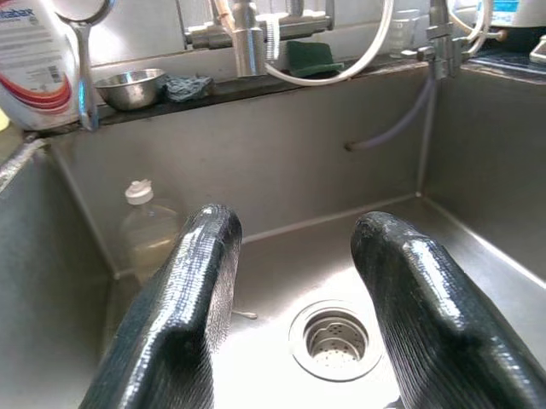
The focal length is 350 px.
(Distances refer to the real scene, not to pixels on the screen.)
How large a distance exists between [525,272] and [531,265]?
0.045ft

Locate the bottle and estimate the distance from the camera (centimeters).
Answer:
(147,233), 40.2 centimeters

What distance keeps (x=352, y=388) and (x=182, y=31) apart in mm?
444

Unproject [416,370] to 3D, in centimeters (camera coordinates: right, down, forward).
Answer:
(2.7, 3.2, 6.5)

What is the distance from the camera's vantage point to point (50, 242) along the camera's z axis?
13.14 inches

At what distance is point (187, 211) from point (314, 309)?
0.22m

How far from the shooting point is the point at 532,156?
385mm

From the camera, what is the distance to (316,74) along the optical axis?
45.1 centimetres

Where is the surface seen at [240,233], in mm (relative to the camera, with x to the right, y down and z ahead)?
(-9, 8, 96)

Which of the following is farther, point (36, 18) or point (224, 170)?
point (224, 170)

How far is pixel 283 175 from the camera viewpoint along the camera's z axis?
1.669 feet

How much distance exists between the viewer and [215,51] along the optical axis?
0.44 m

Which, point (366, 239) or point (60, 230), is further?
point (60, 230)

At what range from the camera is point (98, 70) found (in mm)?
412

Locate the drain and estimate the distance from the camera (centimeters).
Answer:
[332, 340], 41.5 centimeters

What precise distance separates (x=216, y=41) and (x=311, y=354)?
0.39 m

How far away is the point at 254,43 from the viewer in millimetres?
247

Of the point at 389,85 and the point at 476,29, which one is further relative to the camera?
the point at 389,85

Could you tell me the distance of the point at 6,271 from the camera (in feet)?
0.84
